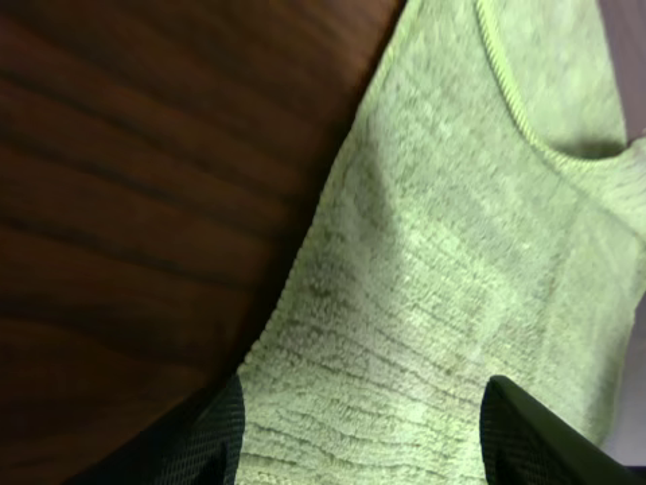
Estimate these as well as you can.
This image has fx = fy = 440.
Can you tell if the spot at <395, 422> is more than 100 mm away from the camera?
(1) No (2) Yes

(2) Yes

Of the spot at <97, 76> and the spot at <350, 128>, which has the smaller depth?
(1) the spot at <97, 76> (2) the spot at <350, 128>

(1) the spot at <97, 76>

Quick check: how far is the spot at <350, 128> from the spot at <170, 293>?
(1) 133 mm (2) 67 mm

(2) 67 mm

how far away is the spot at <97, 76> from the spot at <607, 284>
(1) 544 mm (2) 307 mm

(2) 307 mm

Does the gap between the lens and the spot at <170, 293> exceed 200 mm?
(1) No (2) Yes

(1) No

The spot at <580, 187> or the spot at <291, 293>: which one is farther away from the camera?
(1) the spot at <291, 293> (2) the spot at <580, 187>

(2) the spot at <580, 187>

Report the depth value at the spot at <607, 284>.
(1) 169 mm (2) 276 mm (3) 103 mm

(2) 276 mm

